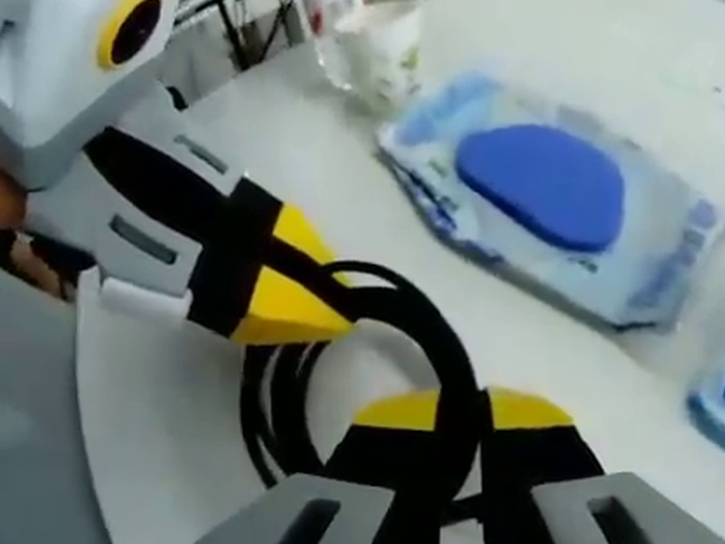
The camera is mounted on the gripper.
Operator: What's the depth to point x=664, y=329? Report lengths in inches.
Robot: 4.2
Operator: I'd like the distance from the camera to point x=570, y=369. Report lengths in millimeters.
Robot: 134
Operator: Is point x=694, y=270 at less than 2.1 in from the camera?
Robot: no
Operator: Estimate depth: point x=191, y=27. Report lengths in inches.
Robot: 51.2
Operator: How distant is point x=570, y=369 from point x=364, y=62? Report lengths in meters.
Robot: 0.238
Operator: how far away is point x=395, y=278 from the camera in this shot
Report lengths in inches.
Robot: 5.9
